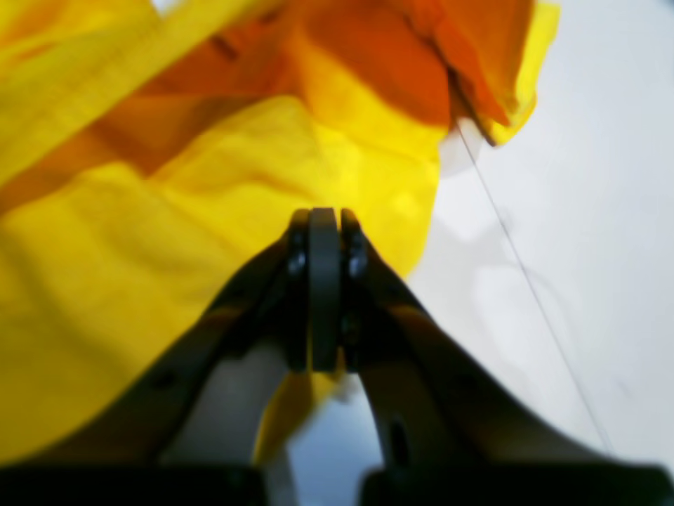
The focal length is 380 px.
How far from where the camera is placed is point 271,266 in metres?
0.093

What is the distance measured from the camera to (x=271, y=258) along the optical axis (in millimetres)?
97

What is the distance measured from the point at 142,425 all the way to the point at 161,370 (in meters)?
0.012

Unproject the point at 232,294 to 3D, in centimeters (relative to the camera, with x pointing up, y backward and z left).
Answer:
(-0.9, -8.4, 2.3)

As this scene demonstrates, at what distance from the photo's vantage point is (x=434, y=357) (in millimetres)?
67

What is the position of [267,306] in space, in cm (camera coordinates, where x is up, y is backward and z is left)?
(-1.2, -8.2, 1.5)

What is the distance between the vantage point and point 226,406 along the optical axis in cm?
6.9

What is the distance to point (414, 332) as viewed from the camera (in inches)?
2.87

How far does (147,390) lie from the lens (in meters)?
0.059

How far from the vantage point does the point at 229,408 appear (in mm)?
70

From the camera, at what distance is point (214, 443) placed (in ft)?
0.210

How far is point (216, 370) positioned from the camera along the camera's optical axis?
64mm

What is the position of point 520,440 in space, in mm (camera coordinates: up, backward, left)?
(-26, -52, -25)
